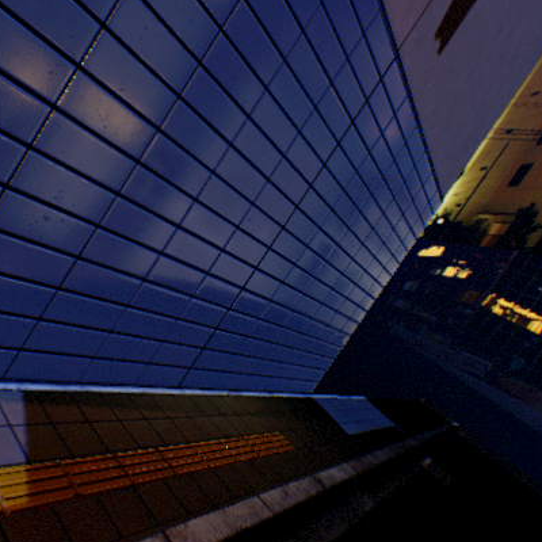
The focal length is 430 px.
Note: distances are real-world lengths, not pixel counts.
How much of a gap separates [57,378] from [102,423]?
1.77 feet

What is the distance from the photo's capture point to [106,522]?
8.71ft

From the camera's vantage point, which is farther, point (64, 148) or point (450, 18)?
point (450, 18)

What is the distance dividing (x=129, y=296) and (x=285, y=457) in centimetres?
291

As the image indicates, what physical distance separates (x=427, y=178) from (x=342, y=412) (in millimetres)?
4835

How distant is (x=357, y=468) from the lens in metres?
6.55

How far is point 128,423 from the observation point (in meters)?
3.77

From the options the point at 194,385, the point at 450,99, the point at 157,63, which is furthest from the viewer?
the point at 450,99

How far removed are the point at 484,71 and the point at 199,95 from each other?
219 inches

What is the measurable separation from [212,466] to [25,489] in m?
1.87

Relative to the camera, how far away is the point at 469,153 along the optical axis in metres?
8.35

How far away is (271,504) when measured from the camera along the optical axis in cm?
411

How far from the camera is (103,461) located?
312 centimetres

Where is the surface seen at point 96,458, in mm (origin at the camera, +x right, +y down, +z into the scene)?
(-1278, 1362, 3084)

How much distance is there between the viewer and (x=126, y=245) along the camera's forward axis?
11.1 ft

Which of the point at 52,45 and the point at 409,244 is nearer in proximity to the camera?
the point at 52,45

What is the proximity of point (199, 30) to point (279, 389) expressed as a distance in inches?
230

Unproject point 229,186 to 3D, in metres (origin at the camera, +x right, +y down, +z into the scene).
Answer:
(-0.40, -0.78, 3.92)

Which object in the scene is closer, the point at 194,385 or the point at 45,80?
the point at 45,80

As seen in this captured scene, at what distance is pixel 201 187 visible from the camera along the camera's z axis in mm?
3658

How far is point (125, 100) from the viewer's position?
8.98 ft

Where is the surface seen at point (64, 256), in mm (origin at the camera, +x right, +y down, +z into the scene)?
(-1501, -104, 2992)

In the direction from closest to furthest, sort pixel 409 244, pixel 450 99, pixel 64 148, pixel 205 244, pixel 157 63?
pixel 64 148 → pixel 157 63 → pixel 205 244 → pixel 450 99 → pixel 409 244
